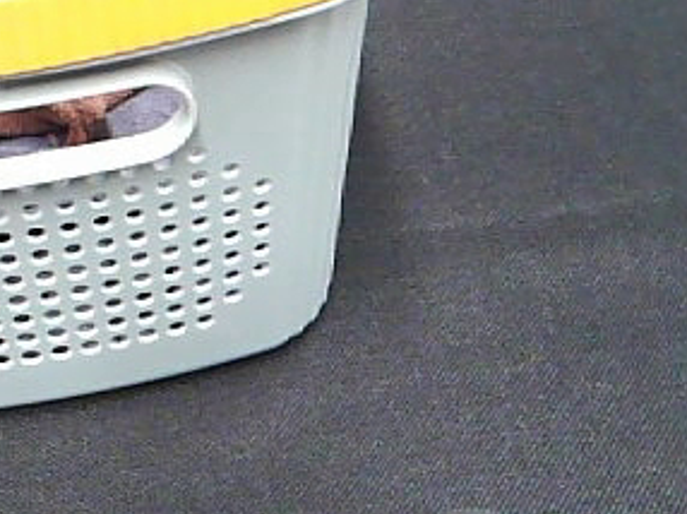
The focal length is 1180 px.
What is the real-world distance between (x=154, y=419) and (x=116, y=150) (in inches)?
4.94

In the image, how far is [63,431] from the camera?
1.363 ft

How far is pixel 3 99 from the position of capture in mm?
303

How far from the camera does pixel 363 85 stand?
0.55 m

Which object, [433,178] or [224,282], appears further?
[433,178]

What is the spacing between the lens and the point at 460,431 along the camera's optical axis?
0.43 metres

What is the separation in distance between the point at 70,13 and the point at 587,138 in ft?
0.98

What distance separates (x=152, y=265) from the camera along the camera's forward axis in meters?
0.38

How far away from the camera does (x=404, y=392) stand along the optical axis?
437 mm

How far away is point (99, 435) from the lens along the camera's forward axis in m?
0.41

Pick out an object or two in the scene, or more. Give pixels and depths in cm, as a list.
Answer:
- grey perforated plastic basket (27,299): 37.2 cm

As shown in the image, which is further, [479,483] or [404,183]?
[404,183]

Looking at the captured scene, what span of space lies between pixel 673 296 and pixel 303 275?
14.9cm

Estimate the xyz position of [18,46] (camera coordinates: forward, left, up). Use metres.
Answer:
(0.286, 0.080, 0.052)

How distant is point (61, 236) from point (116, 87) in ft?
0.21

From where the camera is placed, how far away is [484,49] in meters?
0.57

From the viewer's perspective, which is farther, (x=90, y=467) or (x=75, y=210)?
(x=90, y=467)

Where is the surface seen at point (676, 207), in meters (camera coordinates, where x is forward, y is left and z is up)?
(0.505, -0.133, 0.020)
